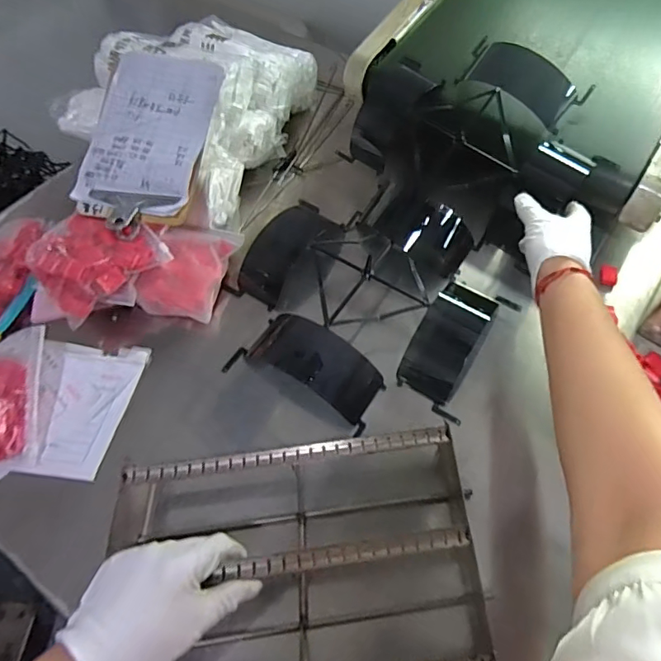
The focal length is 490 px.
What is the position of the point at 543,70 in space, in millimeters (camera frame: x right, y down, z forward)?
(294, -360, 596)

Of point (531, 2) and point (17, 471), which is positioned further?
point (531, 2)

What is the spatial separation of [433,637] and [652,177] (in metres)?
0.556

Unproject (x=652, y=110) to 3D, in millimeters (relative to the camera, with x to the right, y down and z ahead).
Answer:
(415, -283, 543)

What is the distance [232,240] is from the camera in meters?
0.657

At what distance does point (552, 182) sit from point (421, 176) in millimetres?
164

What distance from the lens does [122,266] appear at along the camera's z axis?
1.991ft

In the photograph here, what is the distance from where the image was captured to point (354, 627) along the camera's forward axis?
1.694 ft

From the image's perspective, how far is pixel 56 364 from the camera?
62.0 centimetres

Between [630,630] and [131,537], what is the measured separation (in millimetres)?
419

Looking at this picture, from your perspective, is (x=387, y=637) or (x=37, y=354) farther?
(x=37, y=354)

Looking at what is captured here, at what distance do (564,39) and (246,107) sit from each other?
471 mm

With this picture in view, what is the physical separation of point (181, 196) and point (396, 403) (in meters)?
0.351

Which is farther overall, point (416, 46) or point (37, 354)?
point (416, 46)

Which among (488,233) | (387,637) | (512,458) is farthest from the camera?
(512,458)

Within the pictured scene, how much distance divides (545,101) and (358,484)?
0.553 m

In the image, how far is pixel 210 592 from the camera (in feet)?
1.376

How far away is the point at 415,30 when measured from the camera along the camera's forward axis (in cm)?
68.2

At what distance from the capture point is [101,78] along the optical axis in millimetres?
664

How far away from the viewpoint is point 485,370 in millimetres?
672

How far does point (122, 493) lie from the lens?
485 millimetres

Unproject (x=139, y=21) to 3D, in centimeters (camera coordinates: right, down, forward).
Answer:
(-57.7, -96.0, 148.6)

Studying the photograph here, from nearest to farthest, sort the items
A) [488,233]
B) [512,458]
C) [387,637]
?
[387,637] < [488,233] < [512,458]
